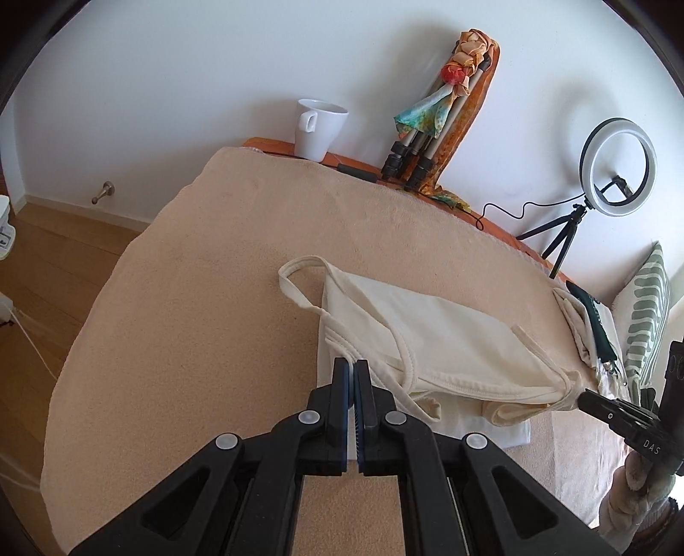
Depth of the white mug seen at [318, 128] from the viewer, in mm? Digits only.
339

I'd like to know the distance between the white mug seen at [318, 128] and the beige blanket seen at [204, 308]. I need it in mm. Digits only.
312

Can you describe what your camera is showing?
My black gripper is over a table or bed covered in a beige cloth, with a cream fabric item that has long straps in front of it, and a mug, a folded tripod-like stand and a ring light along the wall behind.

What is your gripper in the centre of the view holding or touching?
Cream fabric, by the look of it

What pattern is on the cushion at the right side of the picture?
Green leaf-like shapes on white

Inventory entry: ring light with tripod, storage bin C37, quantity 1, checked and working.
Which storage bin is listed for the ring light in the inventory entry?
The ring light is listed under storage bin C37.

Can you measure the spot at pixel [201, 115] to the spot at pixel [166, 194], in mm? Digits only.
246

